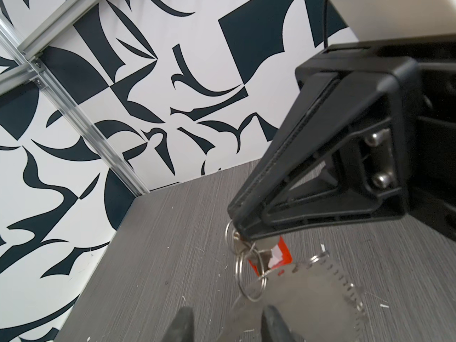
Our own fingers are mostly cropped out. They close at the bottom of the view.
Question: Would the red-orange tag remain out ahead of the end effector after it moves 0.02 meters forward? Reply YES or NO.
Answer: YES.

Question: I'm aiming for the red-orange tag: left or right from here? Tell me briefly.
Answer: Right!

